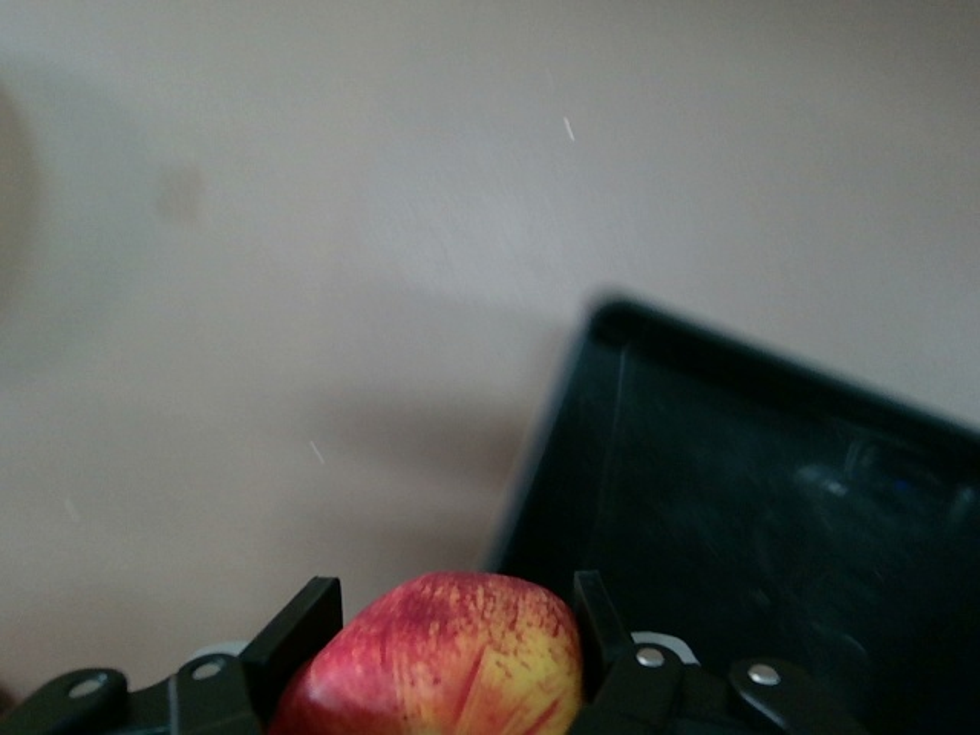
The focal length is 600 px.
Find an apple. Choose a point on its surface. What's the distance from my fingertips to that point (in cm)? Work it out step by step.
Where the fingertips would meet: at (457, 598), depth ≈ 16.4 cm
Apple: at (457, 651), depth ≈ 11.5 cm
Ahead = object depth - fingertip depth = 11.5 - 16.4 = -4.9 cm
Right of the fingertips ≈ 0.3 cm
Down from the fingertips ≈ -0.8 cm
Distance = √(ahead² + right² + down²) = √((-4.9)² + 0.3² + (-0.8)²) = 5.0 cm
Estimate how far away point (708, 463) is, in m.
0.327
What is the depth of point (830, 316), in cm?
31.9
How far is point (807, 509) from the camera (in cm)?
32.7
